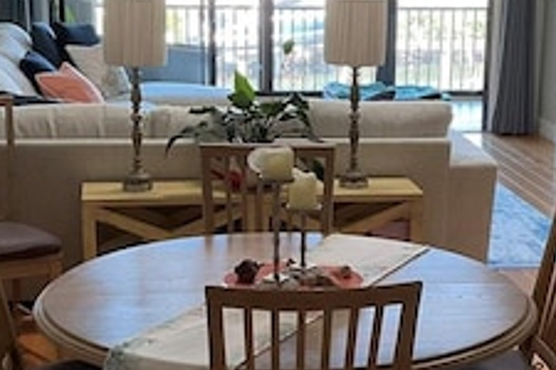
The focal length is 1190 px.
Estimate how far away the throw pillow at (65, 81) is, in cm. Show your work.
Opposite edges: (38, 88), (99, 90)
Actual span ≈ 35.6 cm
Apparent span = √((99 - 38)² + (90 - 88)²) = 61 px
Depth = focal length × actual span / apparent span = 1190 × 35.6 / 61 = 694.5 cm
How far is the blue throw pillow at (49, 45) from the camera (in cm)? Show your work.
Opposite edges: (37, 22), (55, 68)
Actual span ≈ 33.5 cm
Apparent span = √((55 - 37)² + (68 - 22)²) = 49 px
Depth = focal length × actual span / apparent span = 1190 × 33.5 / 49 = 813.6 cm
